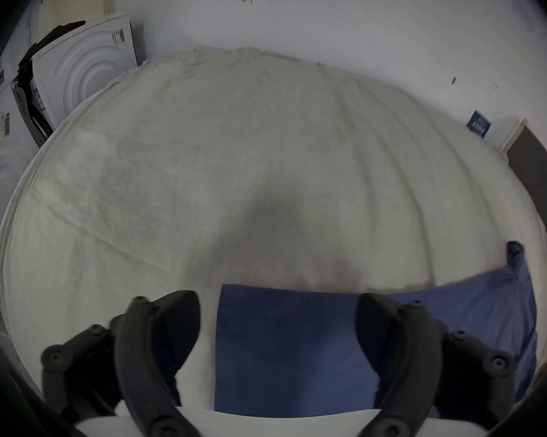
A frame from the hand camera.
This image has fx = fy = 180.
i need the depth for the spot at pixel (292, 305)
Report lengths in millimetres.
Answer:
118 mm
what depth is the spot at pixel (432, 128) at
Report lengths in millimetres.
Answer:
319 mm
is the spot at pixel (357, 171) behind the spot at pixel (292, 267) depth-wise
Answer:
yes
